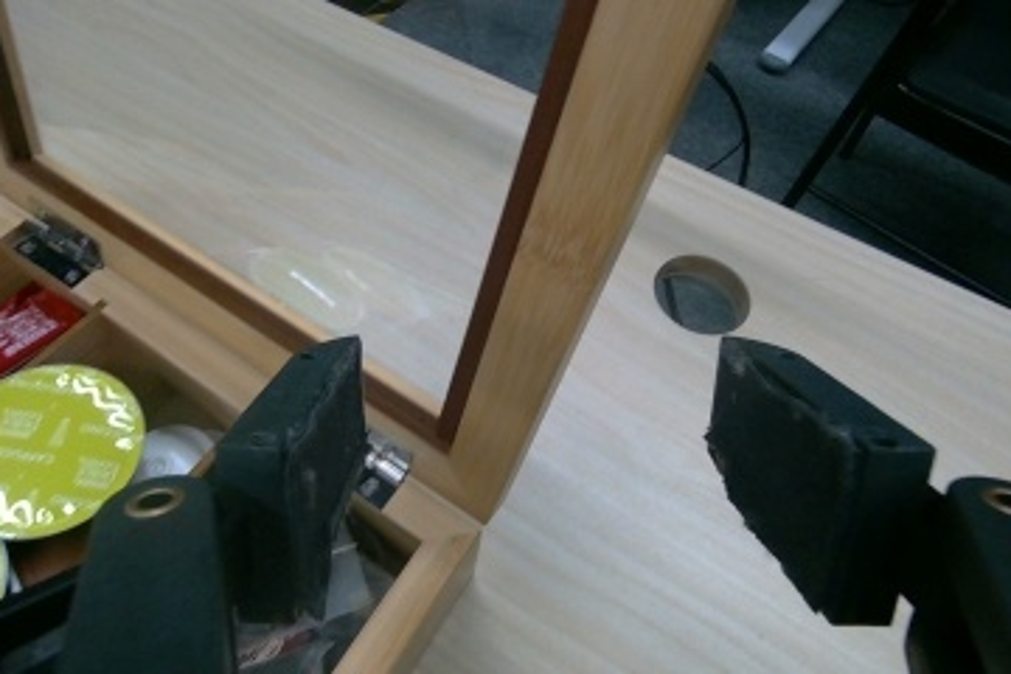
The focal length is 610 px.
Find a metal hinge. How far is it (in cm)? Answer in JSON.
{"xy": [57, 245], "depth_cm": 22.1}
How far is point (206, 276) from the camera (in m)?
0.196
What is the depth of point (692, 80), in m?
0.098
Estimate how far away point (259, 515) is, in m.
0.070
